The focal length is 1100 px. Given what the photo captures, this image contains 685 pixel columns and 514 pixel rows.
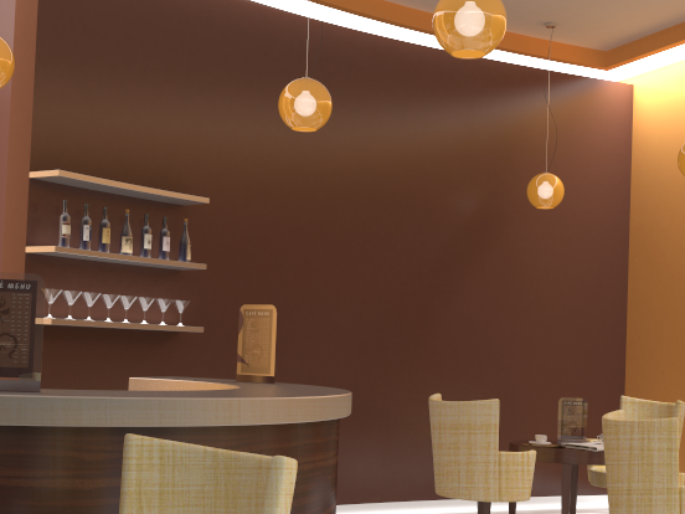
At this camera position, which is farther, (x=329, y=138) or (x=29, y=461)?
(x=329, y=138)

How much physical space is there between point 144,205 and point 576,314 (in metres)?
4.17

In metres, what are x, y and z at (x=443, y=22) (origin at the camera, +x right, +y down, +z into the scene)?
(0.40, -0.92, 4.40)

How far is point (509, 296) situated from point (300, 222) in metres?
2.11

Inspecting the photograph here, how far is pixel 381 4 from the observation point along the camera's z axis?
8575 mm

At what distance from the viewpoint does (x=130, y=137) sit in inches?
286

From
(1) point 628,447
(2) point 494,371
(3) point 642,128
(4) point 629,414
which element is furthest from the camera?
(3) point 642,128

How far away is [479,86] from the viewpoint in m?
9.32

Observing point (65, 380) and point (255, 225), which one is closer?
point (65, 380)

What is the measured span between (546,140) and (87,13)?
4291 mm

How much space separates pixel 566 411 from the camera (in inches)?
308

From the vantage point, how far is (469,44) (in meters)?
4.39

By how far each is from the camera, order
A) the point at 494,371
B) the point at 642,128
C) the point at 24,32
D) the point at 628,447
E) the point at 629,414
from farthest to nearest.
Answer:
the point at 642,128 > the point at 494,371 > the point at 629,414 > the point at 24,32 > the point at 628,447

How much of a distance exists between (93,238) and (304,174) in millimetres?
1935

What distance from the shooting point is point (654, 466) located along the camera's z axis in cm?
547

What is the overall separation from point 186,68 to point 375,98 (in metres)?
1.75

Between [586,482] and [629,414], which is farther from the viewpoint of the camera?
[586,482]

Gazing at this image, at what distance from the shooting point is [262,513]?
273 centimetres

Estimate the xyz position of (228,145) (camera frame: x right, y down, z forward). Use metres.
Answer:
(-0.81, -0.79, 7.90)

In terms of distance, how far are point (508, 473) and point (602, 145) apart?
3.89 meters

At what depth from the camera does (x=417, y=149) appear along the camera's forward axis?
8.98 metres

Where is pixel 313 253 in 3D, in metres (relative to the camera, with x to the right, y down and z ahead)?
(-0.22, -0.02, 8.36)

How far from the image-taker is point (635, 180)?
390 inches
